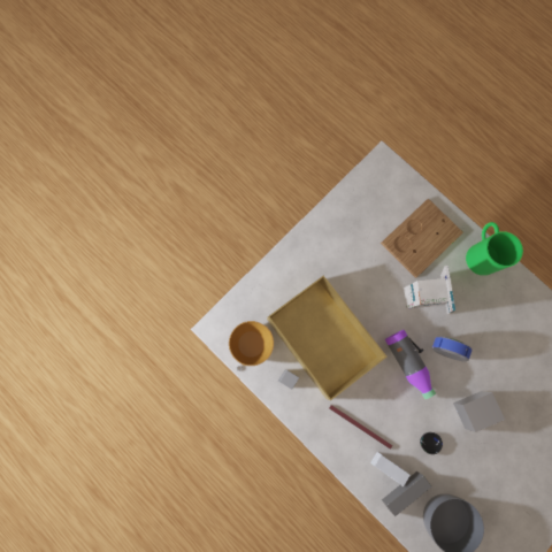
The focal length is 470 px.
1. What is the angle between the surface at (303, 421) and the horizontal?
0 deg
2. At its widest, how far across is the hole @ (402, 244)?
45 millimeters
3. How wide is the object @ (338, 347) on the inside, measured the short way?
162 millimeters
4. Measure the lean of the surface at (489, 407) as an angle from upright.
90 deg
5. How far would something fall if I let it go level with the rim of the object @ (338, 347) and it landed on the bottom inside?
71 millimeters
